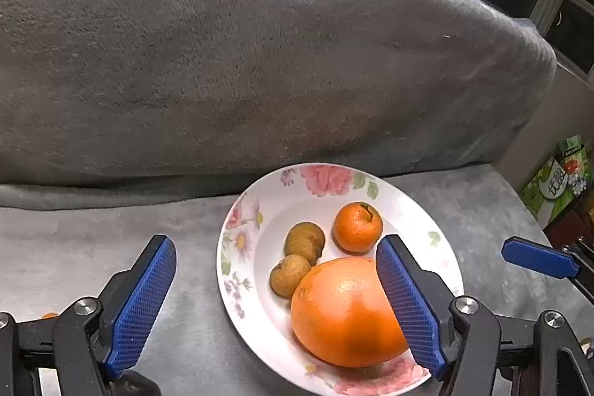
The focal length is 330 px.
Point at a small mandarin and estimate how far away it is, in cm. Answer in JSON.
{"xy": [358, 228], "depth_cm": 22.4}
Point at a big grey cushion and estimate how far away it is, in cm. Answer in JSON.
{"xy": [176, 38], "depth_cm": 14.9}
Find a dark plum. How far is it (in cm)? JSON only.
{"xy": [136, 388], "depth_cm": 12.0}
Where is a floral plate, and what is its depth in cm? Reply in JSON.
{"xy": [438, 252], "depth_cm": 23.0}
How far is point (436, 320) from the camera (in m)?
0.07
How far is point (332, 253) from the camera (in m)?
0.23
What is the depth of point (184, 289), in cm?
18.9
